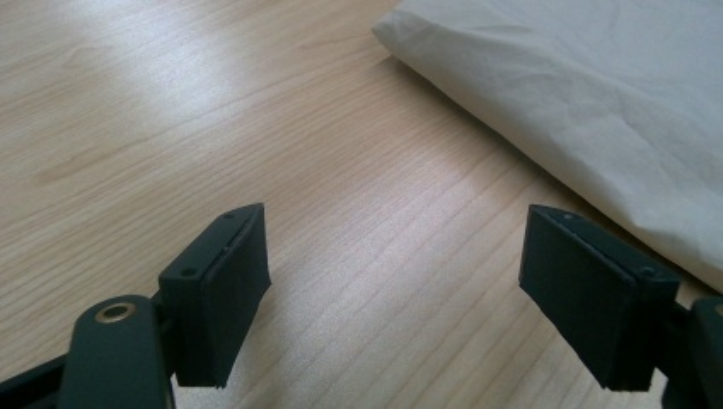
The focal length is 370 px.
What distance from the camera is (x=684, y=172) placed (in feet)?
0.367

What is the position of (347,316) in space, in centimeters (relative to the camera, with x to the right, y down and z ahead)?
(-0.4, 3.2, 10.7)

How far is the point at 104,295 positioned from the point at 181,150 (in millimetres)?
56

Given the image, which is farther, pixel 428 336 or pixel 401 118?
pixel 401 118

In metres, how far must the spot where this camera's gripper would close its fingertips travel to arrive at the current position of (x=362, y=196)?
0.021

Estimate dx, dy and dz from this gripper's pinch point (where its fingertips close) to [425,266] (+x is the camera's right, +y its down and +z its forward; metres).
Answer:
(0.011, 0.012, 0.003)

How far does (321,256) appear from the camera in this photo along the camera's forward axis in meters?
0.117

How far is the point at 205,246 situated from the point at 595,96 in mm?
121

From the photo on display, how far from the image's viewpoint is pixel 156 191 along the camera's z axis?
12.7 centimetres

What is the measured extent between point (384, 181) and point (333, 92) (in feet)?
0.165

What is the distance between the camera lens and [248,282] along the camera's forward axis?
0.272 ft

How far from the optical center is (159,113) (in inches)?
5.76

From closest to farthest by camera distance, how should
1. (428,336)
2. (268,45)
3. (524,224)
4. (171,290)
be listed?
(171,290), (428,336), (524,224), (268,45)

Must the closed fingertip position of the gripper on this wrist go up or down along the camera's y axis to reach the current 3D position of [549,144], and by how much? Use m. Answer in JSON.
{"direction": "up", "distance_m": 0.027}

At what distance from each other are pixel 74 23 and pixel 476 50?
0.612 ft

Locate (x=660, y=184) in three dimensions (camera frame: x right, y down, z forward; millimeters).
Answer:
(92, -6, 112)

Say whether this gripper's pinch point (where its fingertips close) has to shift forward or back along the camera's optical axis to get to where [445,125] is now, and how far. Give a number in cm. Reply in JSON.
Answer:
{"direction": "forward", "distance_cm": 3.7}

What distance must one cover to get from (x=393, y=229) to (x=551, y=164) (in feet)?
0.189

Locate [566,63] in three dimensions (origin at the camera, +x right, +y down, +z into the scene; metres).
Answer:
(0.067, -0.046, 0.119)

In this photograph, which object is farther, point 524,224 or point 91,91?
point 91,91

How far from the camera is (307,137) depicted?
143mm

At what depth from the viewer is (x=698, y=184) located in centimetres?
11.2

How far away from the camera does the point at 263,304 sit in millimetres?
108

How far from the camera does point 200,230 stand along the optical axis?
11.9 centimetres

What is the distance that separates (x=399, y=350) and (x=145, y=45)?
17.2 cm

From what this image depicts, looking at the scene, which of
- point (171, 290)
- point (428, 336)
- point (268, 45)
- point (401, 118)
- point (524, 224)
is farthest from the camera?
point (268, 45)

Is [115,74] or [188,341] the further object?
[115,74]
